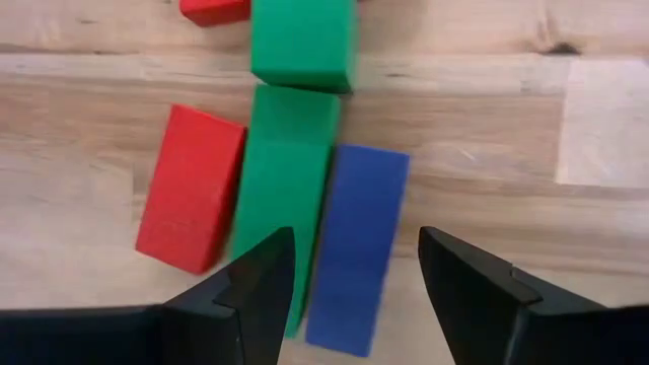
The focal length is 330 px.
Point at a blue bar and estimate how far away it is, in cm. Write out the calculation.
Pixel: (357, 248)
Opposite edges: (318, 242), (389, 256)
Size in pixels = √((389 − 318)² + (256 − 242)²) = 72 px
Physical size ≈ 2.6 cm
Distance = focal length × physical size ÷ size in pixels = 330 × 2.6 ÷ 72 = 11.9 cm
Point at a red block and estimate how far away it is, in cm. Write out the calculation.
Pixel: (193, 188)
Opposite edges: (173, 266), (214, 115)
Size in pixels = √((214 − 173)² + (266 − 115)²) = 156 px
Physical size ≈ 6.1 cm
Distance = focal length × physical size ÷ size in pixels = 330 × 6.1 ÷ 156 = 12.9 cm
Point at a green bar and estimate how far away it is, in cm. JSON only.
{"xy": [279, 203], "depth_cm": 12.1}
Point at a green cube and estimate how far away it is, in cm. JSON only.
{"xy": [303, 41], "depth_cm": 10.2}
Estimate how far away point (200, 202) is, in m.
0.127
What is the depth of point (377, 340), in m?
0.135
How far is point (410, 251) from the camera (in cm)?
13.0
